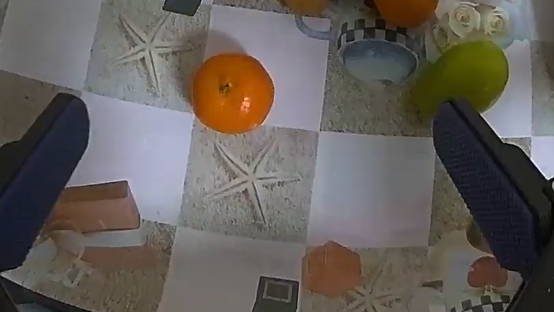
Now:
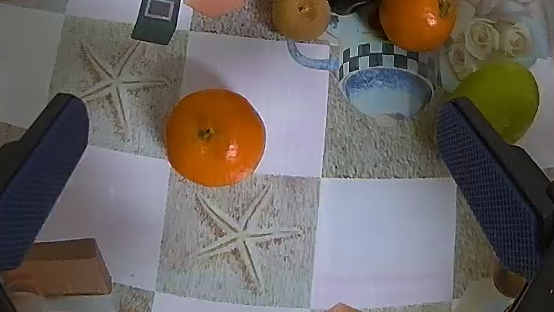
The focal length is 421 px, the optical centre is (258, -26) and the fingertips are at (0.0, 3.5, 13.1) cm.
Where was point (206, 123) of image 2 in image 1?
[225, 79]
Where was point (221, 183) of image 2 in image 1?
[236, 132]
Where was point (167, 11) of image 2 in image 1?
out of view
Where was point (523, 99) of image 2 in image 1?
[496, 74]
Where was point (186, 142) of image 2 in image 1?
[209, 95]
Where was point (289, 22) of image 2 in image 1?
out of view
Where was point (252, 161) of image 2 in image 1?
[262, 114]
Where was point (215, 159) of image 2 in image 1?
[232, 111]
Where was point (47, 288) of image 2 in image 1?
[83, 226]
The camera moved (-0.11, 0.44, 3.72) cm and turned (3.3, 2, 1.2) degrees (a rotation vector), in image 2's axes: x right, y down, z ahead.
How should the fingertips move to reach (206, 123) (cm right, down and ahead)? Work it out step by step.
Match in image 1: (225, 79)
Lens distortion: too large to triangulate
Depth by eye ≈ 15.0 cm
Right of the camera ≈ -2.0 cm
Down from the camera ≈ 5.6 cm
From the fingertips = (right, down, depth) - fingertips = (-2.0, 5.6, 15.0) - (0.0, 3.5, 13.1) = (-2.0, 2.1, 1.9) cm
Is that point where the fingertips would close? no
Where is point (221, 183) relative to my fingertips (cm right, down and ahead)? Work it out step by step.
Match in image 1: (236, 132)
Lens distortion: too large to triangulate
Depth by eye ≈ 15.0 cm
Right of the camera ≈ -1.4 cm
Down from the camera ≈ 8.2 cm
From the fingertips = (right, down, depth) - fingertips = (-1.4, 8.2, 15.0) - (0.0, 3.5, 13.1) = (-1.4, 4.7, 1.9) cm
Is that point where the fingertips would close? no
